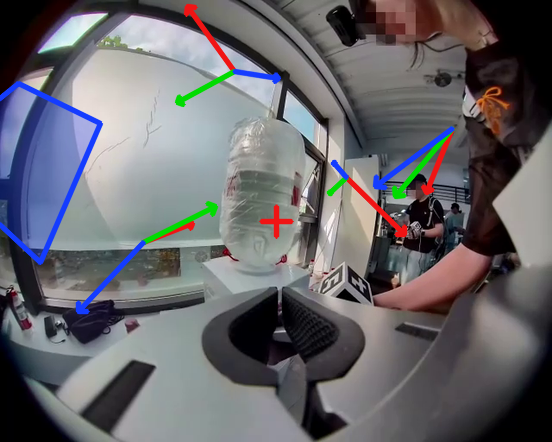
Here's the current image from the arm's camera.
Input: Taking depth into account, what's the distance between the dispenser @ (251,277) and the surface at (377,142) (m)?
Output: 3.2 m
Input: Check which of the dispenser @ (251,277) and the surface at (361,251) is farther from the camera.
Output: The surface at (361,251)
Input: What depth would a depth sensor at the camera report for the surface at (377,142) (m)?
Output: 2.0 m
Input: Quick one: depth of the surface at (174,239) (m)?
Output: 0.7 m
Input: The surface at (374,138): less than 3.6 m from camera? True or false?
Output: True
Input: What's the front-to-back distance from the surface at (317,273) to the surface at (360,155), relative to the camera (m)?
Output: 0.8 m
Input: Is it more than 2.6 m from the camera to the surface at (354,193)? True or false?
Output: False
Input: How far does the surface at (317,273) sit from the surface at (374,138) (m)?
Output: 2.8 m
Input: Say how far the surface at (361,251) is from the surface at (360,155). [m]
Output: 2.1 m
